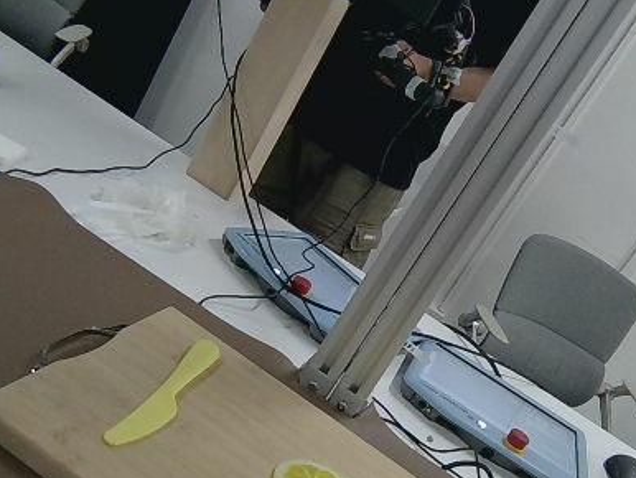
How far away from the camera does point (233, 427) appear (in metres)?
0.56

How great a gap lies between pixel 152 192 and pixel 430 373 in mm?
479

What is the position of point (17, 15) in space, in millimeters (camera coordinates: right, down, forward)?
(-938, -695, 2493)

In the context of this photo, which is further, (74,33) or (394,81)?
(74,33)

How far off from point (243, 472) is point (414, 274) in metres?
0.23

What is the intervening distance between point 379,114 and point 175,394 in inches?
44.37

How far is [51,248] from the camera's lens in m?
0.70

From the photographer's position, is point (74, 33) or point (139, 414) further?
point (74, 33)

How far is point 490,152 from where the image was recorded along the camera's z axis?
616mm

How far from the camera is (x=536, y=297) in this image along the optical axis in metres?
2.15

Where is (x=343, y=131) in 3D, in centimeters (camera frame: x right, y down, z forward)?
(5.4, -22.5, 161.8)

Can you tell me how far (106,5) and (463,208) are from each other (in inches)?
88.83

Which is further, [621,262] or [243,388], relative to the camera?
[621,262]

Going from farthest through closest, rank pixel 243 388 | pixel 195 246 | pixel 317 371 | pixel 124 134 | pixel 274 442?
pixel 124 134 → pixel 195 246 → pixel 317 371 → pixel 243 388 → pixel 274 442

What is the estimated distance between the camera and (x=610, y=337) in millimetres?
2181

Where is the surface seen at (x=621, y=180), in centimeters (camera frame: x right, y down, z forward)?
(96.7, -18.7, 240.1)

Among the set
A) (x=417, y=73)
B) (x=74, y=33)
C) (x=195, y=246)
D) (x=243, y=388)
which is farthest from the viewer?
(x=74, y=33)

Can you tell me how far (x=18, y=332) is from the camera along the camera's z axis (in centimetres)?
57.1

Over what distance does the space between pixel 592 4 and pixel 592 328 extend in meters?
1.76

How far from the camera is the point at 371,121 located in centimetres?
160.3

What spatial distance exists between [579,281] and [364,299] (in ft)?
5.32

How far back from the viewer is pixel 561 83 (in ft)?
1.95

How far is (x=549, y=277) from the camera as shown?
212.4 centimetres
